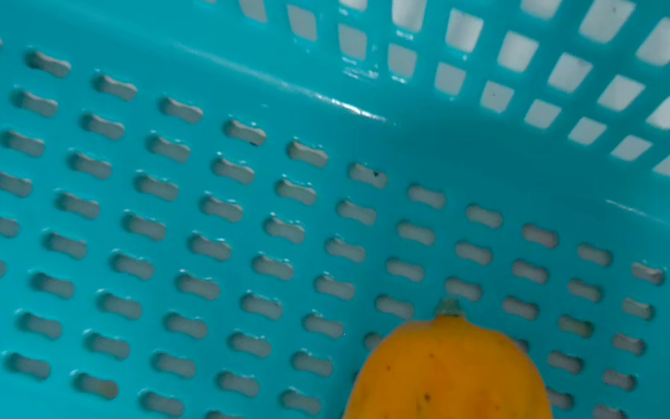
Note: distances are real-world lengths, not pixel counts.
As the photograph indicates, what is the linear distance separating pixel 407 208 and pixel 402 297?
0.021 metres

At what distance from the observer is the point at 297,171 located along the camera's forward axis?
122 mm

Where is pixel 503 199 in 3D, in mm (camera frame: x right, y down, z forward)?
(42, -2, 113)

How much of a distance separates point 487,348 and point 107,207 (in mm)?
95

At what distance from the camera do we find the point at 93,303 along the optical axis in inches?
4.87

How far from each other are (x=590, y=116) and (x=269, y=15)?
6.9cm

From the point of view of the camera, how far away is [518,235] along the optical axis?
0.367ft

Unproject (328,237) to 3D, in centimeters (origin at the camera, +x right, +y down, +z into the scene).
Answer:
(-0.1, 0.7, 11.9)

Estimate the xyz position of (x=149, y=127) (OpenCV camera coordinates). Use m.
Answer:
(-0.041, -0.017, 0.127)

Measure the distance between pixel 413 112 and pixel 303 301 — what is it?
0.050 meters

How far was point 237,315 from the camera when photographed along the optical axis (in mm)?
119

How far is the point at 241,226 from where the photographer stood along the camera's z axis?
0.122 m

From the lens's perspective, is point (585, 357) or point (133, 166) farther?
point (133, 166)

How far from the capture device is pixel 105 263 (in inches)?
4.90

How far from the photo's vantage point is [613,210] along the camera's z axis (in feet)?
0.352

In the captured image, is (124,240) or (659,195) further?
(124,240)

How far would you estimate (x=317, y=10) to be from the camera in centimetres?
10.1

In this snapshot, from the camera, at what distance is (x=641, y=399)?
10.2cm

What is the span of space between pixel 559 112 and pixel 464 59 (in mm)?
23

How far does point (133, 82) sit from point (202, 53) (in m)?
0.017
